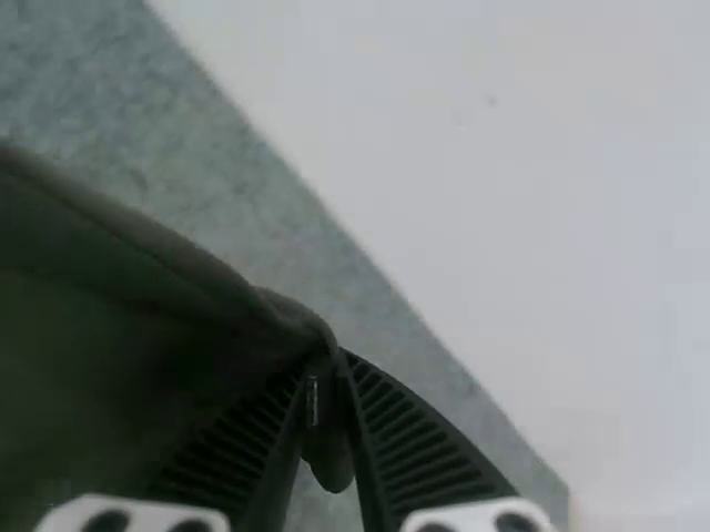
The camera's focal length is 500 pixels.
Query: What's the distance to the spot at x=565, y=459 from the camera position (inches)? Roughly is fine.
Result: Roughly 19 in
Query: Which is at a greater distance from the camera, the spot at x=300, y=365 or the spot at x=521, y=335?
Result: The spot at x=521, y=335
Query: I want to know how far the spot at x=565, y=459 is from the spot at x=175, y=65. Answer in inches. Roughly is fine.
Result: Roughly 19 in
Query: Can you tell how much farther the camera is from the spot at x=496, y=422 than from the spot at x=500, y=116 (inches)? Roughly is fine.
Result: Roughly 6 in
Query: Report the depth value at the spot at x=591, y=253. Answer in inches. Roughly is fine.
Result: Roughly 13 in
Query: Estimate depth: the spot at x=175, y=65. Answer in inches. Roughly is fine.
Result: Roughly 11 in
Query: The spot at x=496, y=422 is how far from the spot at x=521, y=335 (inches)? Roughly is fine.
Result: Roughly 3 in
